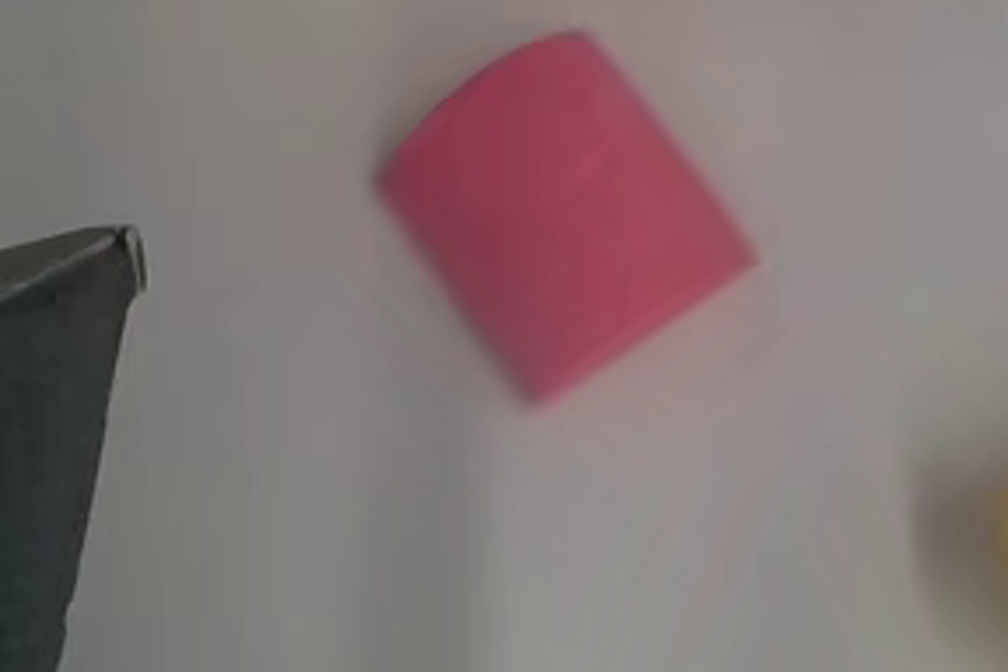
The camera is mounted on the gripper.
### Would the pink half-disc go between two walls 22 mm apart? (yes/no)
No

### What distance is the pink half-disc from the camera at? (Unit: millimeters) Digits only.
227

